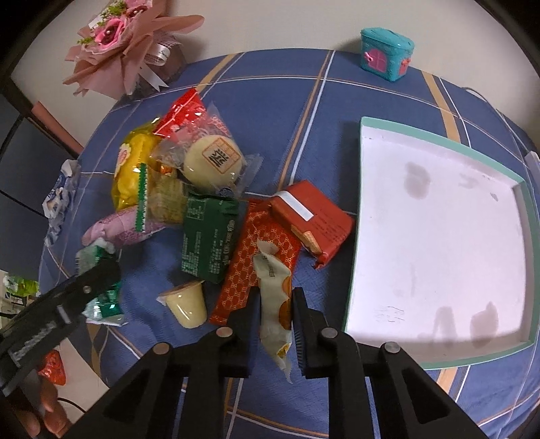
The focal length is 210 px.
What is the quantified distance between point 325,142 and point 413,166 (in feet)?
0.344

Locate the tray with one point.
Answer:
(358, 216)

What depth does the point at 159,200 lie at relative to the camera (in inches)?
6.36

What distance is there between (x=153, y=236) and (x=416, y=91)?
0.448m

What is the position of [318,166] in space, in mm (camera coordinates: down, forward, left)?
(-73, 202, -46)

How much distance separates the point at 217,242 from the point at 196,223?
2.5 centimetres

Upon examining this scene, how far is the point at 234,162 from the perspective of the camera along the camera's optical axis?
175 millimetres

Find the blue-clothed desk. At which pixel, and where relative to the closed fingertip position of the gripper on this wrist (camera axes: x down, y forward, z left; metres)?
(287, 101), offset (-0.223, 0.113, -0.018)

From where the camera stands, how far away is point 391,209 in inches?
6.82

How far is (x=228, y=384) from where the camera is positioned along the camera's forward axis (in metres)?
0.152

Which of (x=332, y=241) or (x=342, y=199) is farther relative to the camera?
(x=342, y=199)

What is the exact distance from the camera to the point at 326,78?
0.819ft

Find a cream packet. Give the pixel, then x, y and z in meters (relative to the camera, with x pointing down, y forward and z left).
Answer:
(273, 304), at (0.035, 0.106, 0.000)

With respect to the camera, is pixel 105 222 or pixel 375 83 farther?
pixel 375 83

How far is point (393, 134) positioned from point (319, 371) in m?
0.232

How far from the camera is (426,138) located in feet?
0.551

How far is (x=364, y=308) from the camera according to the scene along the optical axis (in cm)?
15.3

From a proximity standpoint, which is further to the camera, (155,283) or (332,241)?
(155,283)

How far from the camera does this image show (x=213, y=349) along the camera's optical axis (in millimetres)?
66

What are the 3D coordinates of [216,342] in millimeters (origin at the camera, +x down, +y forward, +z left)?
(40, 70, 21)
